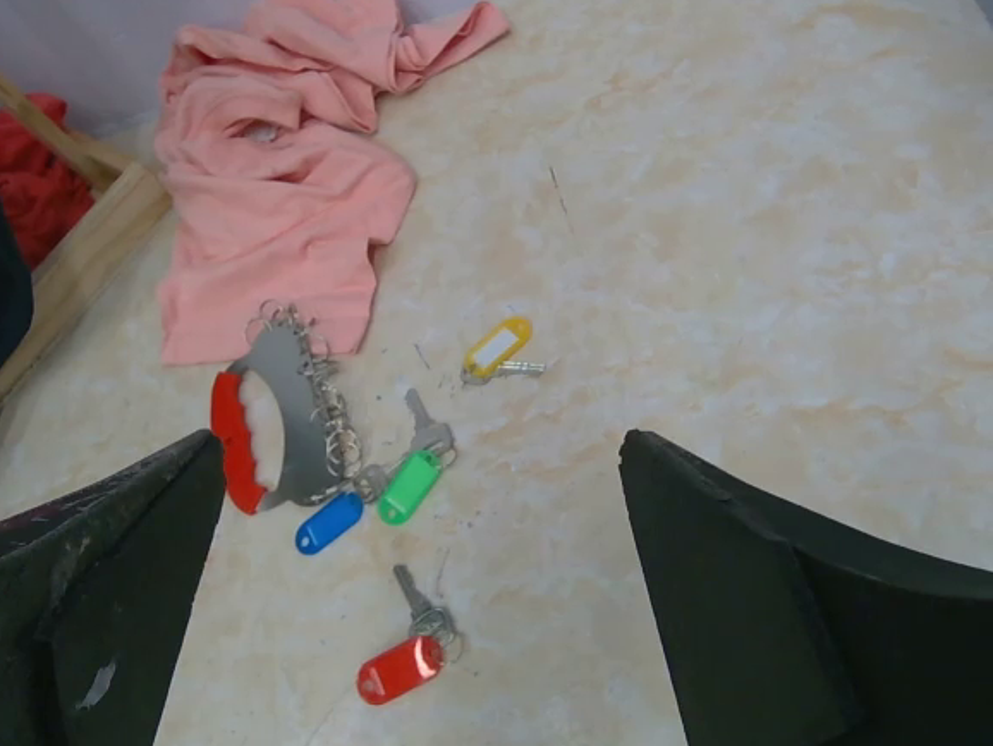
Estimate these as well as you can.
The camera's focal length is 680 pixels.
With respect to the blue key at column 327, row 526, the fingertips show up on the right side of the frame.
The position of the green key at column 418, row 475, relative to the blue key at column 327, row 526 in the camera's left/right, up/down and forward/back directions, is 0.055m to the right, 0.033m up and 0.008m back.
